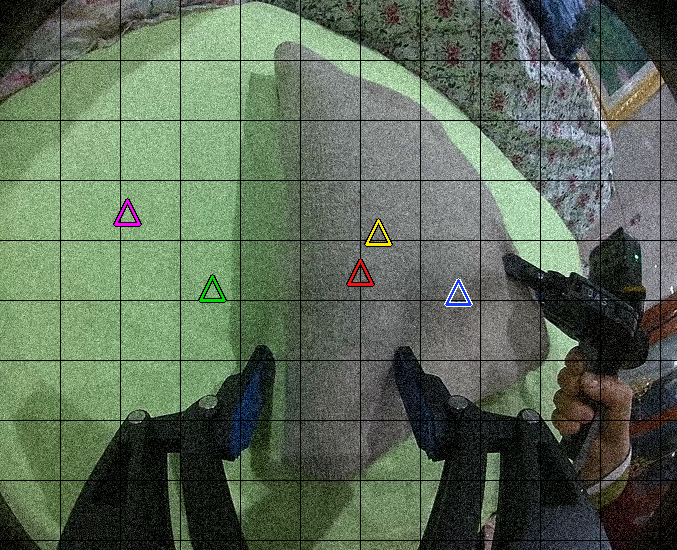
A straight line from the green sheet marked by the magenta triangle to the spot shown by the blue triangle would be 0.188 meters long.
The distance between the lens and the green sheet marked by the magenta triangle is 0.107 meters.
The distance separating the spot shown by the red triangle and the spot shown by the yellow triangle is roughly 0.020 meters.
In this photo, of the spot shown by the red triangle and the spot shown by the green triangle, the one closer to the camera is the spot shown by the red triangle.
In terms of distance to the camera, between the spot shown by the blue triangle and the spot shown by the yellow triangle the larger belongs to the spot shown by the blue triangle.
